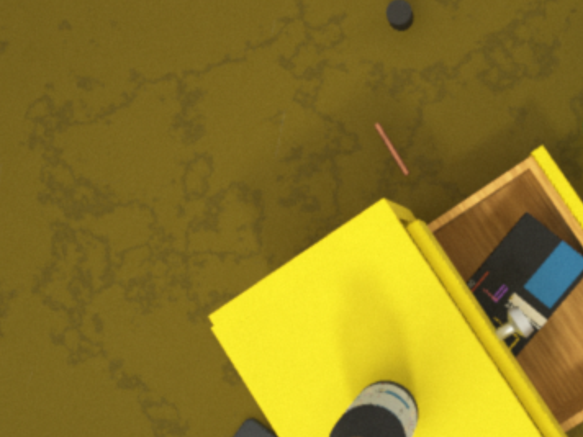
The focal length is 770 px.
So how far away from us is the surface at (323,367) in this picture? A rough figure will do. Answer: The range from the camera to the surface at (323,367) is 604 mm.
Of the surface at (344,382) and the surface at (508,295), which sits deeper in the scene? Answer: From the camera's viewpoint, the farther of the surface at (344,382) and the surface at (508,295) is the surface at (508,295).
Please tell me the depth of the surface at (251,95) as seen from the camera. A rough figure will do. Answer: Judging by eye, the surface at (251,95) is 847 mm from the camera.
Could you estimate how far the surface at (537,244) is from the camera? A rough figure will do. Answer: The camera sees the surface at (537,244) at a depth of 686 mm.
Estimate depth: the surface at (551,373). A rough figure will do. Answer: Looking through the camera, the surface at (551,373) is about 740 mm away.
